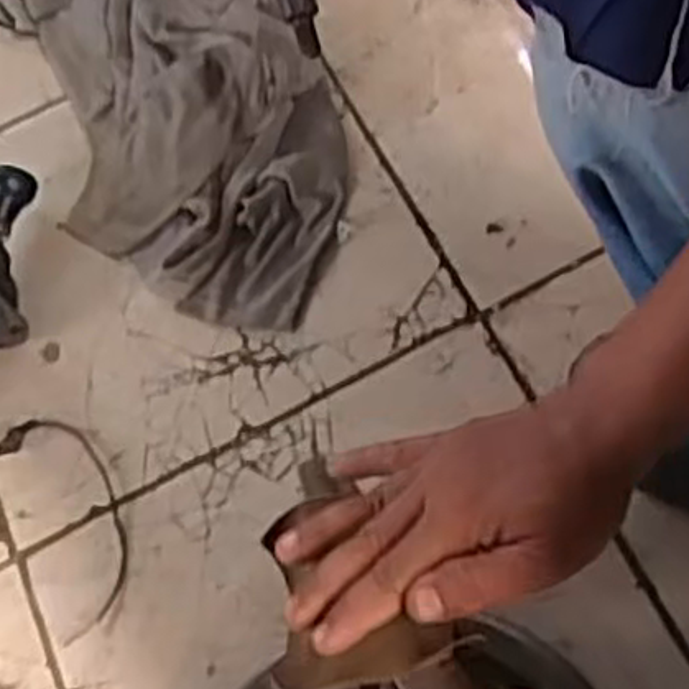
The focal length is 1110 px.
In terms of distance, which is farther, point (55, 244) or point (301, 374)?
point (55, 244)

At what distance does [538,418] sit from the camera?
0.487 m

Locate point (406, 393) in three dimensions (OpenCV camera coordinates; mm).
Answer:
(50, 38, 874)

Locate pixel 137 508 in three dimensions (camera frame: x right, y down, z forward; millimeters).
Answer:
(-157, 125, 877)

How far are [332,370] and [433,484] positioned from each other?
0.421 metres

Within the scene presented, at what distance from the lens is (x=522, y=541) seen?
450 mm

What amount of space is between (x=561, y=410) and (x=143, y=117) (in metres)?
0.604

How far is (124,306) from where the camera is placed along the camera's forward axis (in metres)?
0.952

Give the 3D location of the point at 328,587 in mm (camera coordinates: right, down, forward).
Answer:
(-6, 103, 483)

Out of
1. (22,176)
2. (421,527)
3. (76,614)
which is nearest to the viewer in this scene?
(421,527)

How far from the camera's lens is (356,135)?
3.178 feet

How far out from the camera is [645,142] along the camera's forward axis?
0.478m

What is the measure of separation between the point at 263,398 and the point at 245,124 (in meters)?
0.243

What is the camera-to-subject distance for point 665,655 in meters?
0.761

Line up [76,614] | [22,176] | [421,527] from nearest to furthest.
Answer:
[421,527] < [76,614] < [22,176]

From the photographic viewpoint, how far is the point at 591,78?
47.7 cm

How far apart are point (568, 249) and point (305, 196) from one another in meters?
0.228

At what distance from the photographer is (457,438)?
507 millimetres

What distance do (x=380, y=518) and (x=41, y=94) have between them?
722mm

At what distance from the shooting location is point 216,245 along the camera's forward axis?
0.937m

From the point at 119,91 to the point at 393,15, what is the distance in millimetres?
261

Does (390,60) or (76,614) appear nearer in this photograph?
(76,614)

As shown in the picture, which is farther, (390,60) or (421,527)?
(390,60)
